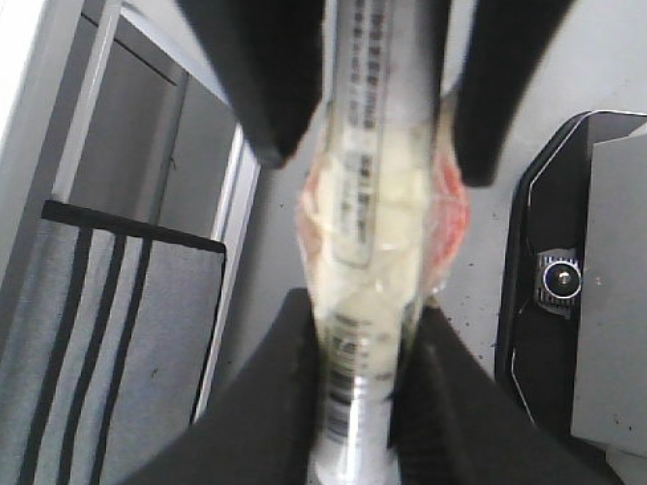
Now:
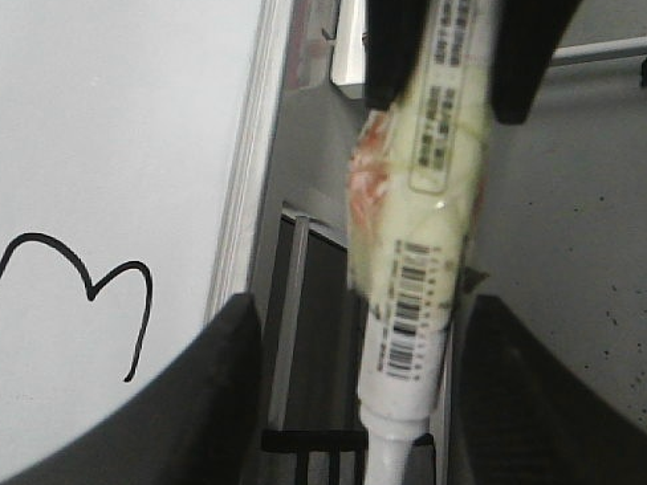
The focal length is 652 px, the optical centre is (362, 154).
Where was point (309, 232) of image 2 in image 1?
[119, 18]
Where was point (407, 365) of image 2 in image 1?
moved
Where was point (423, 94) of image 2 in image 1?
moved
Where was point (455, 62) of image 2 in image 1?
moved
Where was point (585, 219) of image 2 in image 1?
hidden
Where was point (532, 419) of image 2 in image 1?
on the gripper
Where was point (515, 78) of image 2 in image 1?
moved
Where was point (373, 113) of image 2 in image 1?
moved
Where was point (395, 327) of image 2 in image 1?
moved
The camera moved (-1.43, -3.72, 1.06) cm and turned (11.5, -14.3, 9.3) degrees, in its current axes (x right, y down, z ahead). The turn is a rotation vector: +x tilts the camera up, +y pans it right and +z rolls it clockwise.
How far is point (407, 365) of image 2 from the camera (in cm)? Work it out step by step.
In image 1: it moved, so can't triangulate
Depth ≈ 10.8 cm
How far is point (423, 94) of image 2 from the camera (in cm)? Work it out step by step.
In image 1: it moved, so can't triangulate
Depth ≈ 10.0 cm
